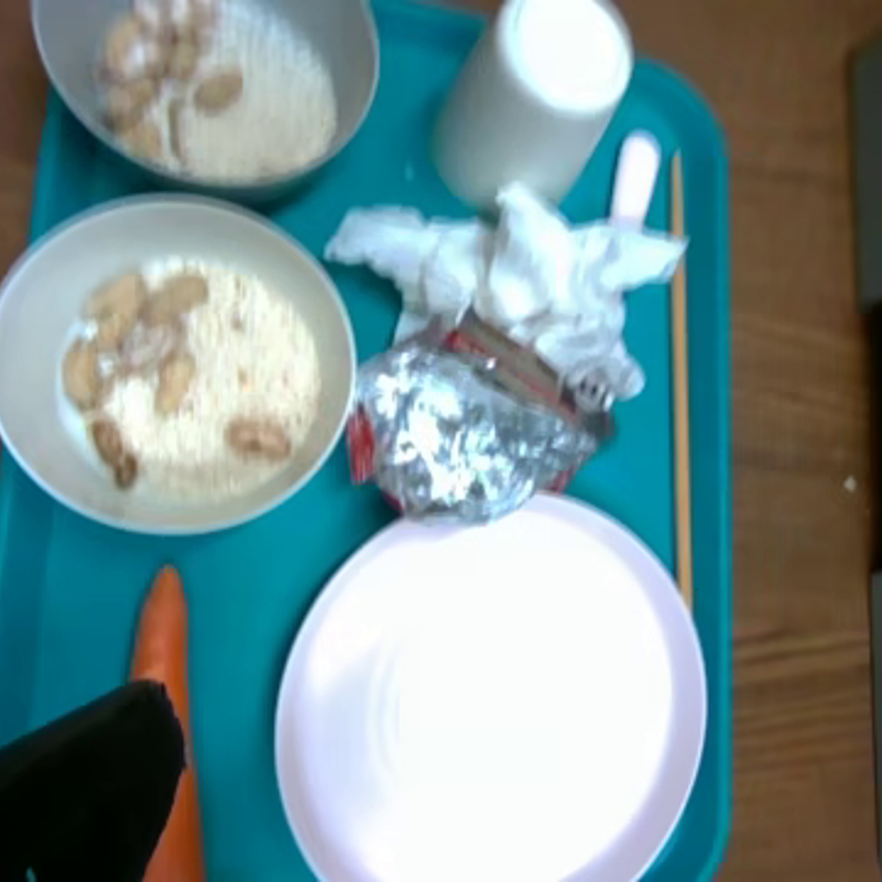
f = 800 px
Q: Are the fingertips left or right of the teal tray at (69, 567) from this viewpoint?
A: right
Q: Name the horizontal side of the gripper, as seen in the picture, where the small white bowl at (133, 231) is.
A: left
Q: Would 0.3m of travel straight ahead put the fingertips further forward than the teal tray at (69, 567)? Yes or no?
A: yes
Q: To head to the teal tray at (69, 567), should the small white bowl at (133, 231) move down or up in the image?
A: down
